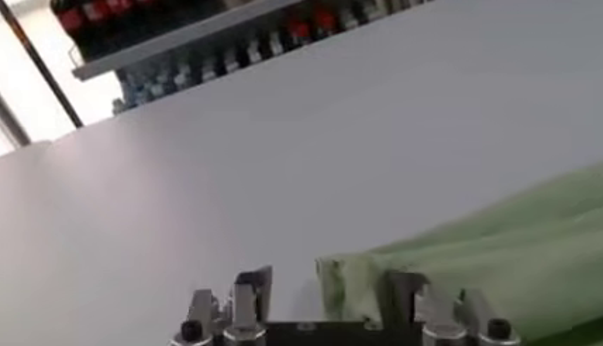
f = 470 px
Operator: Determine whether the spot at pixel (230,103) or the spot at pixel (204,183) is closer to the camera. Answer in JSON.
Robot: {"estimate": "spot at pixel (204,183)"}
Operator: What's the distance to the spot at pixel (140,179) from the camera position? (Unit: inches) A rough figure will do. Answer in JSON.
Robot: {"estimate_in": 18}
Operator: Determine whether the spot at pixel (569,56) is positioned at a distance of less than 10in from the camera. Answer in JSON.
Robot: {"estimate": false}
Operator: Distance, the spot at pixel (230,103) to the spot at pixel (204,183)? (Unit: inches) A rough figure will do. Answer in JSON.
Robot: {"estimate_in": 6}
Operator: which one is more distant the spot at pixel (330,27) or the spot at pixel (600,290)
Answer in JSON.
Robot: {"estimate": "spot at pixel (330,27)"}
